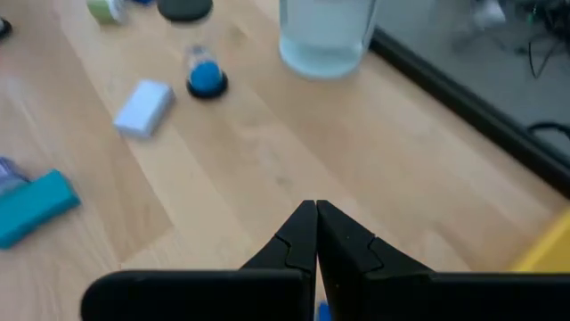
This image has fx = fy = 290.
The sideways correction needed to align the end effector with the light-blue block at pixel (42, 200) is 21.3 centimeters left.
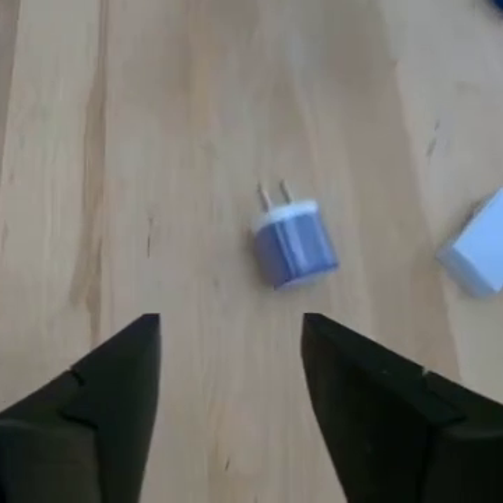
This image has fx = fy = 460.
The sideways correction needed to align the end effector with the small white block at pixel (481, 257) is 15.0 centimeters right.
